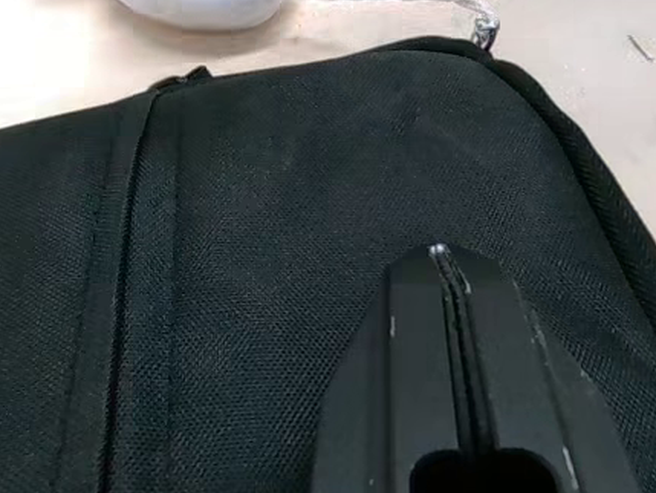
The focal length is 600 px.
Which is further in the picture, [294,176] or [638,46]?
[638,46]

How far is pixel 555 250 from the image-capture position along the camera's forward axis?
0.346ft

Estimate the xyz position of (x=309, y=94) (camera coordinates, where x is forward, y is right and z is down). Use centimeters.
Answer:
(12.7, -0.4, -3.2)

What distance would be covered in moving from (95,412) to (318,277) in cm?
3.9

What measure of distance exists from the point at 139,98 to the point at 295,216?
0.046m

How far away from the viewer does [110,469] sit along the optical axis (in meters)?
0.087

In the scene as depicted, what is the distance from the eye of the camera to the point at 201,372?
9.3 cm

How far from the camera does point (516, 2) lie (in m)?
0.198

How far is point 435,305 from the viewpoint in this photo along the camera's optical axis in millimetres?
80

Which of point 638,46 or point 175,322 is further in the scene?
point 638,46

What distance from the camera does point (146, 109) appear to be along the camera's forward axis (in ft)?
0.412

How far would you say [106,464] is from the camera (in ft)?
0.286

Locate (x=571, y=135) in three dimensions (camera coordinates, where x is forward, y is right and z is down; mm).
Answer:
(124, 52, -24)

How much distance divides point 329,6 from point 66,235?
12.7 cm

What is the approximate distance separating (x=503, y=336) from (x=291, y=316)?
38 mm

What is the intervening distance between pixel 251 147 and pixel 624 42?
13.8cm

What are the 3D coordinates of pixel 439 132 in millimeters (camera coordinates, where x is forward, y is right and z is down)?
(120, 22, -23)

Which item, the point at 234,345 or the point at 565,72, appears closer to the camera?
the point at 234,345

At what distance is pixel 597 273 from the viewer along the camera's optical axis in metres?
0.104

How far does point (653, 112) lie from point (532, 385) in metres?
0.141

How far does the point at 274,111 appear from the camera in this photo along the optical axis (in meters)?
0.125
